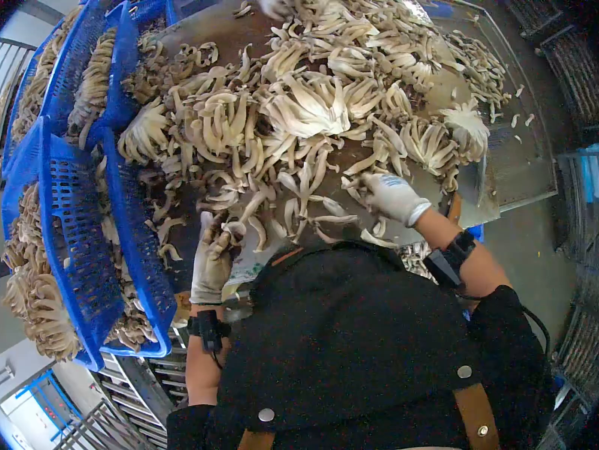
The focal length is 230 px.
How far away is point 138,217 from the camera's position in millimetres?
467

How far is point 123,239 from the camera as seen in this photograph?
40.7cm

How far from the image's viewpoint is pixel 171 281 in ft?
1.85

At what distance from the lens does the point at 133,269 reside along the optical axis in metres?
0.41

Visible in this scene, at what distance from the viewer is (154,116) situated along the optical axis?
0.42 metres

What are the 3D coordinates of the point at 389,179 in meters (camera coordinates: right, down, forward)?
(0.161, -0.082, 0.386)

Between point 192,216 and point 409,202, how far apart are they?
488 millimetres

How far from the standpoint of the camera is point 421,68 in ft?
1.40

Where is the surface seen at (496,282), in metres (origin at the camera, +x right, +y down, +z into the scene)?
(0.332, 0.092, 0.270)

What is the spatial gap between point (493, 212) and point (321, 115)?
554mm

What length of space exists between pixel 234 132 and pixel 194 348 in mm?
412

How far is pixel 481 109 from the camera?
1.773 feet

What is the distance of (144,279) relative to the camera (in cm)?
43.1

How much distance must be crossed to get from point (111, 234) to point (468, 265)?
681mm

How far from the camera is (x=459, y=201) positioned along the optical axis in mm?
479

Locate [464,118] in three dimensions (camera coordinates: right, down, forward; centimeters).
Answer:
(36.6, -23.6, 36.9)
